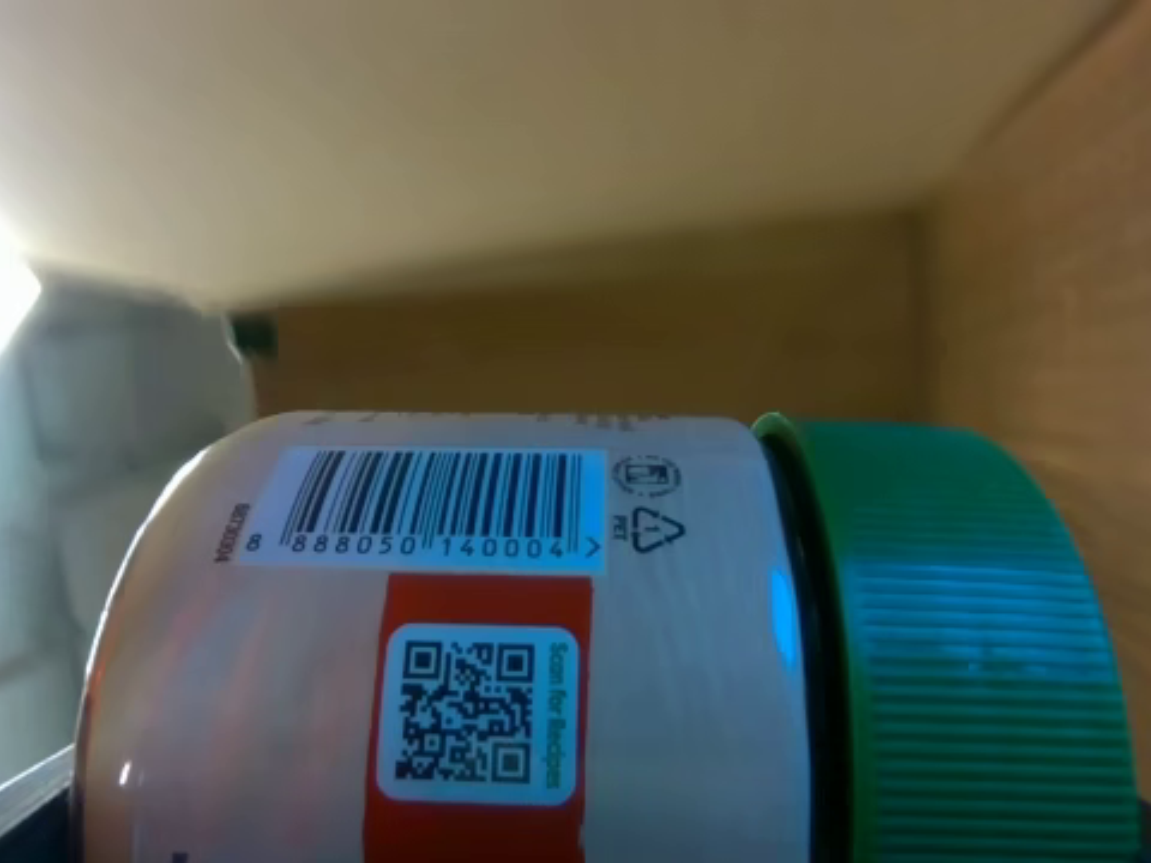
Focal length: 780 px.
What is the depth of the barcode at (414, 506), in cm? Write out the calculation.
Actual size: about 3.2 cm
Edges: (258, 504), (601, 509)
Size in pixels = sqrt((601 - 258)^2 + (509 - 504)^2) = 343 px
Depth = focal length * actual size / size in pixels = 780 * 3.2 / 343 = 7.3 cm
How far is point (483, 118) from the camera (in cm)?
37.9
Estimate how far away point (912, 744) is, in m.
0.060
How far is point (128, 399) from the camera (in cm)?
205.9
